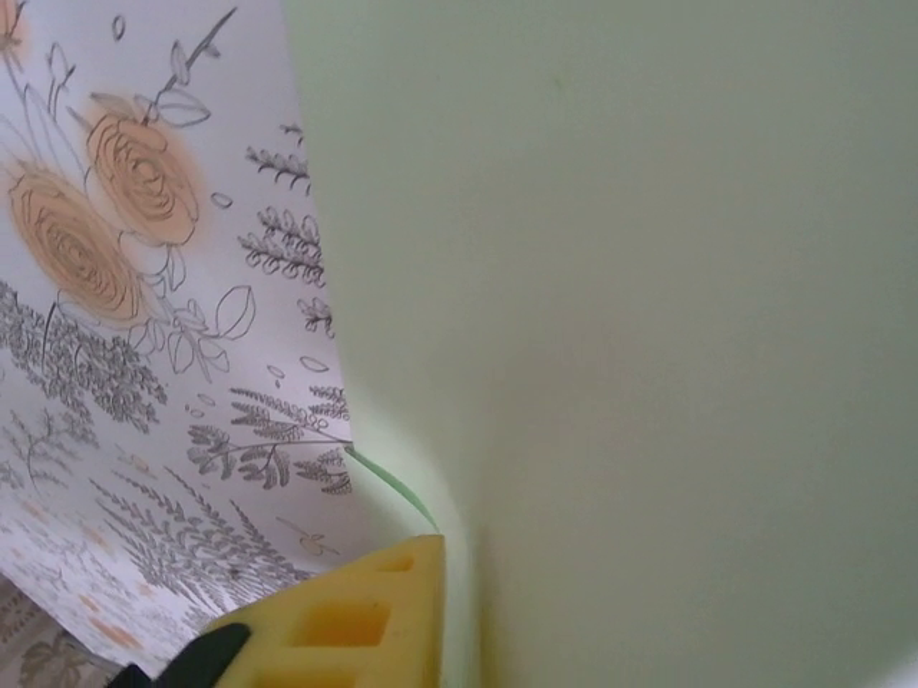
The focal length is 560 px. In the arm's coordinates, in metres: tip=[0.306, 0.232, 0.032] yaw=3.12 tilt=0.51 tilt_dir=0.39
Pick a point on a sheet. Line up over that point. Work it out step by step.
Sheet: pixel (646, 359)
Where the gripper would land: (514, 476)
Gap right in the image ≈ 0.018 m
Gap up in the image ≈ 0.033 m
Image right, in the arm's axes = (cos(yaw), sin(yaw)) = (cos(3.12), sin(3.12)) = (-1.000, 0.022)
Image up, in the arm's axes = (-sin(yaw), cos(yaw)) = (-0.022, -1.000)
Move = gap right × image right + gap up × image up = 0.018 × (-1.000, 0.022) + 0.033 × (-0.022, -1.000) = (-0.019, -0.033) m
New position = tip + move = (0.306, 0.232) + (-0.019, -0.033) = (0.287, 0.199) m
Length of the move = √((-0.019)² + (-0.033)²) = 0.038 m
Lined up before moving (within 0.02 m)? 0.038 ≥ 0.02, so no
